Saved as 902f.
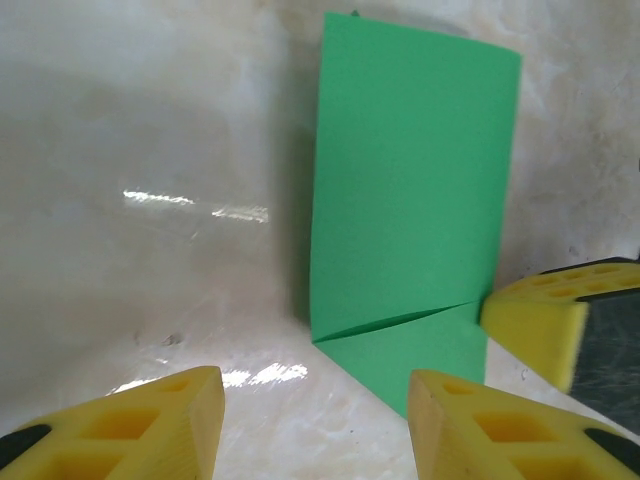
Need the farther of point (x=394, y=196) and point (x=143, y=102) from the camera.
point (x=394, y=196)

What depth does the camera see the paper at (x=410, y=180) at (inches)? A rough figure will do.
6

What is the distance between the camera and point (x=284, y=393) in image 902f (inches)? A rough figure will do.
5

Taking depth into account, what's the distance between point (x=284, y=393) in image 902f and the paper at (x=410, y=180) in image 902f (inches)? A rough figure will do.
3

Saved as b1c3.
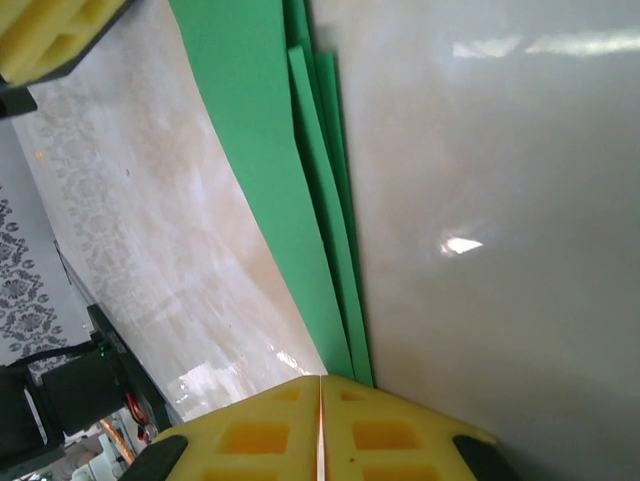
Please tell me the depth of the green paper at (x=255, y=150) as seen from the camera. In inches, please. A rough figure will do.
3

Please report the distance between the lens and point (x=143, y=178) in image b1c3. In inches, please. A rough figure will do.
6

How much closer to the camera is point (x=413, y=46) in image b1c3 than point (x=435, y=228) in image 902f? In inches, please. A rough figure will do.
4

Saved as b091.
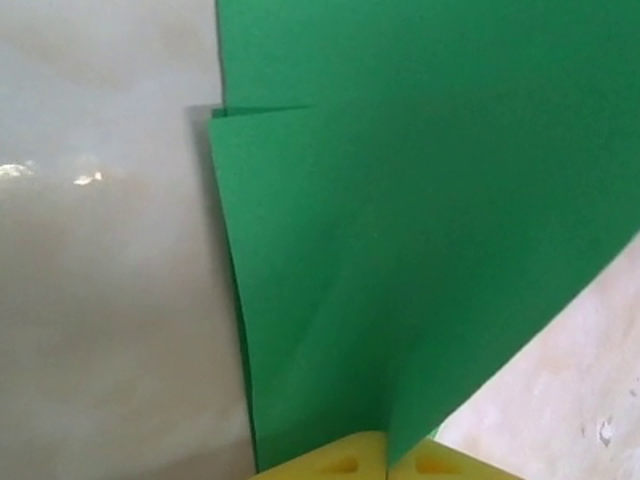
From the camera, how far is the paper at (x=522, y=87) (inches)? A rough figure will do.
4

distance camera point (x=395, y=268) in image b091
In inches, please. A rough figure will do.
4

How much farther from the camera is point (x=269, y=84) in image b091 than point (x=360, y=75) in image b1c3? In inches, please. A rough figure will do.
1

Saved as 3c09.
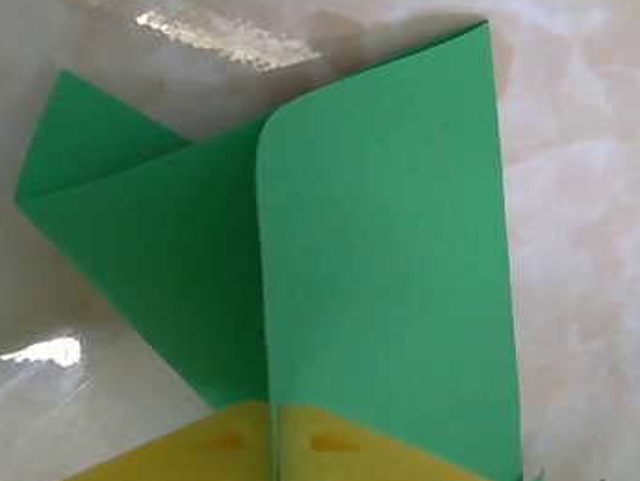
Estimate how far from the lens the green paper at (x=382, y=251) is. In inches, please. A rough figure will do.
5

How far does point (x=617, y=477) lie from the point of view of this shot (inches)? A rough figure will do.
8

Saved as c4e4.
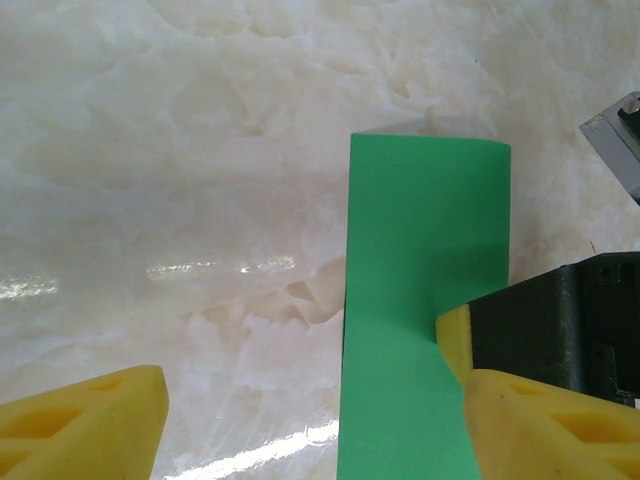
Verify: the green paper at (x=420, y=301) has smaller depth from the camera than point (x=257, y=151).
Nope

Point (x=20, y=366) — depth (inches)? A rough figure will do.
5

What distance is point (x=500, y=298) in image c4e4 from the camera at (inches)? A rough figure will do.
5

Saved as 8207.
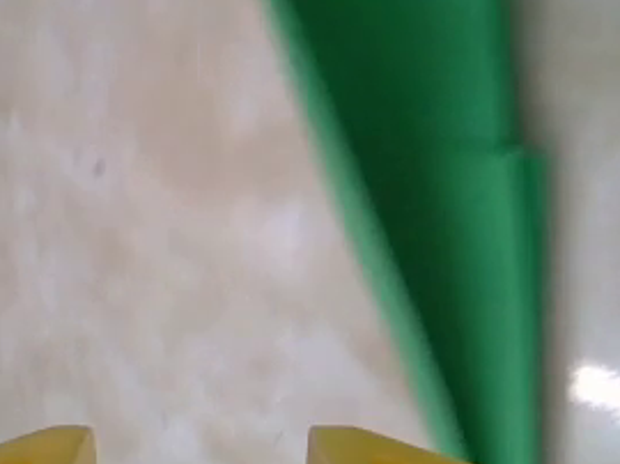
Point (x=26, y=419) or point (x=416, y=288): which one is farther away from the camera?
point (x=26, y=419)

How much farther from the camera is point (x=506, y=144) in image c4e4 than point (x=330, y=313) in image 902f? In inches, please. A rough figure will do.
4

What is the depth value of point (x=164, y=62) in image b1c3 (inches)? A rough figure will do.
4

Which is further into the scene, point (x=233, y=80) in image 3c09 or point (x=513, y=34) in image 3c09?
point (x=513, y=34) in image 3c09

